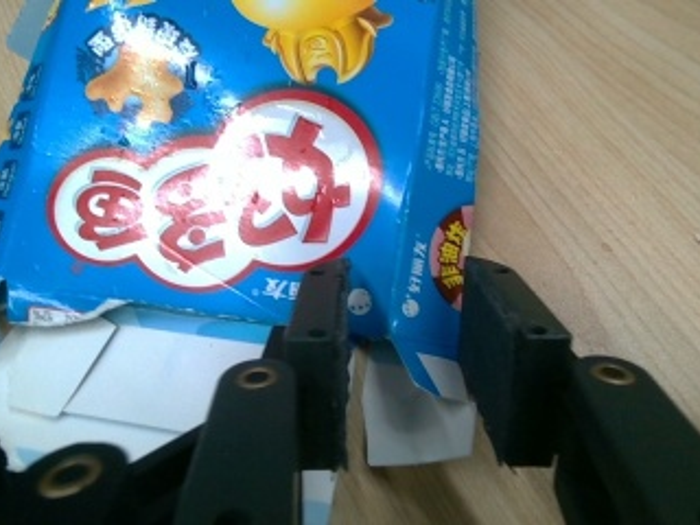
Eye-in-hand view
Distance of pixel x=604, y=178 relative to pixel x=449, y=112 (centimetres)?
Close to 5.2 cm.
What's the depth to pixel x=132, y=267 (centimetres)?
9.7 cm from the camera.
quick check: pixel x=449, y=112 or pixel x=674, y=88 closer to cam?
Pixel x=449, y=112, by the look of it.
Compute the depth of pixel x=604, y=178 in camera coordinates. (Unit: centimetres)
I'd say 12.3 cm.
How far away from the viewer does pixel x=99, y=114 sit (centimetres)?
Approximately 10.1 cm.
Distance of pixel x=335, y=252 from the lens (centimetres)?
It's about 9.5 cm away.
